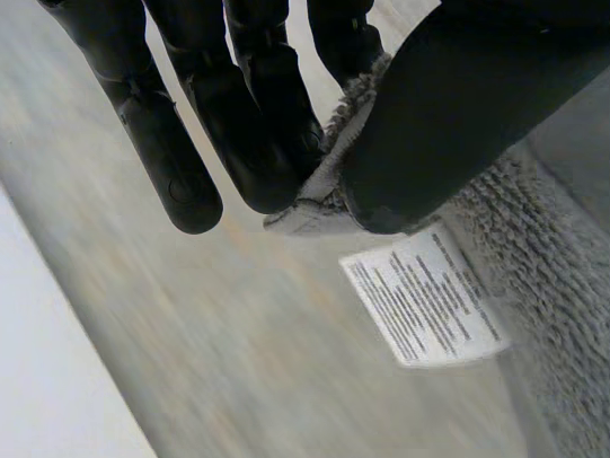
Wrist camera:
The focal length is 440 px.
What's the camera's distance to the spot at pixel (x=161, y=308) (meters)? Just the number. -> 0.567
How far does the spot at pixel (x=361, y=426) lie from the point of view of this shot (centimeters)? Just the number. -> 51.1
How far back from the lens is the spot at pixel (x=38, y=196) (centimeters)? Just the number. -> 62.2
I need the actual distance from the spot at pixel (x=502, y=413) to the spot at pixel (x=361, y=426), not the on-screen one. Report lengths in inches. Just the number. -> 6.3
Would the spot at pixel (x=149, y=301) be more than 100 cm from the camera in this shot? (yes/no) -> No.
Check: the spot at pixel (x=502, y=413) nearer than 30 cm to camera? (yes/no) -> No.
